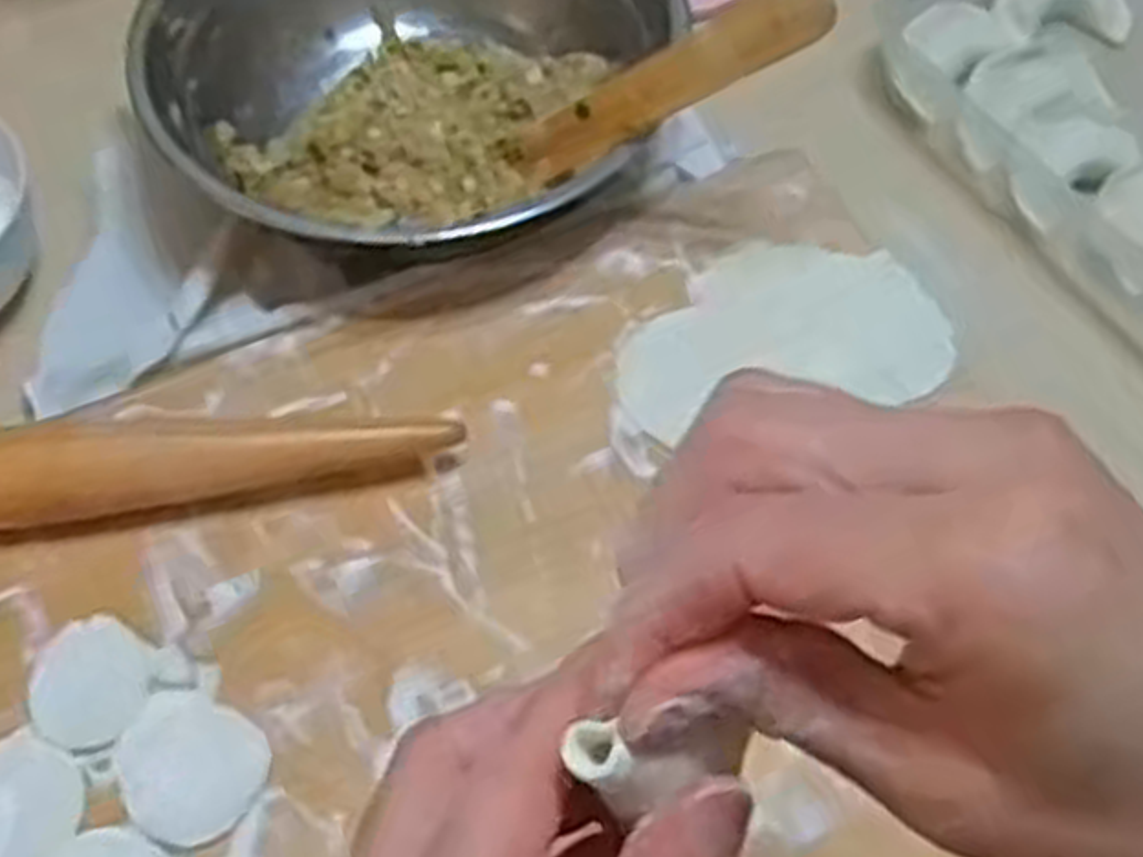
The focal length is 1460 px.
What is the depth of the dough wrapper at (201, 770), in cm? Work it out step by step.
Opposite edges: (236, 709), (142, 833)
Actual size ≈ 4.6 cm
Size in the image = √((236 − 142)² + (833 − 709)²) = 156 px
Depth = focal length × actual size ÷ size in the image = 1460 × 4.6 ÷ 156 = 43.1 cm
